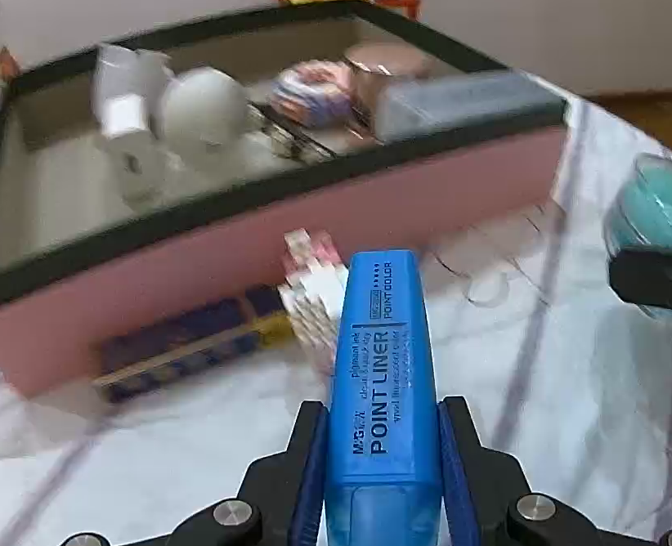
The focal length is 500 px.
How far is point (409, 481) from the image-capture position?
94 millimetres

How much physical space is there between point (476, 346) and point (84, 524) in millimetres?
158

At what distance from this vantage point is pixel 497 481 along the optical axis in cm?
8.0

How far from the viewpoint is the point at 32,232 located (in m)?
0.240

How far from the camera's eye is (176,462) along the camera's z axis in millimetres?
155

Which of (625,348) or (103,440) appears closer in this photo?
(103,440)

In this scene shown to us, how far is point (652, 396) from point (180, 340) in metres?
0.184

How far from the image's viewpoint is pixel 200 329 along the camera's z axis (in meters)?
0.183

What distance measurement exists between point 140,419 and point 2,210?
0.137 metres

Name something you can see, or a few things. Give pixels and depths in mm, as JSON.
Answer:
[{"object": "pink box", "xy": [258, 246], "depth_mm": 188}, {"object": "blue highlighter", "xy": [384, 401], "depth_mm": 109}]

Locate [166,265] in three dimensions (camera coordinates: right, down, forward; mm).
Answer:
(-60, -3, 172)

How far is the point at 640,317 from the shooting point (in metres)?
0.195

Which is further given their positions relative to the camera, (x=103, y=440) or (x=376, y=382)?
(x=103, y=440)

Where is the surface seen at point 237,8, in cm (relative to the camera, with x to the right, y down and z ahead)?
(-27.6, -71.0, 120.9)

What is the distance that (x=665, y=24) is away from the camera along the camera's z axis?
1824 millimetres

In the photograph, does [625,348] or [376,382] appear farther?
[625,348]

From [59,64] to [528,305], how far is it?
338 millimetres

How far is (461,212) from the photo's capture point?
0.762ft
